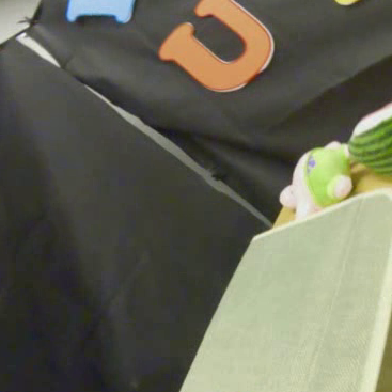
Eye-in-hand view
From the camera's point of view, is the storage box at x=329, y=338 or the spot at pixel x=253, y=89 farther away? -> The spot at pixel x=253, y=89.
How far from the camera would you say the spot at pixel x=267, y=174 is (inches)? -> About 41 inches.
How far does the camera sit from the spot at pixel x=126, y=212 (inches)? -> About 43 inches.
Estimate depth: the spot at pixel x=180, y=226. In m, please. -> About 1.13 meters.
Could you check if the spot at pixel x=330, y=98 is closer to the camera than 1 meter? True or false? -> True.
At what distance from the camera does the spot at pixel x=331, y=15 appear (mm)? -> About 607 millimeters.
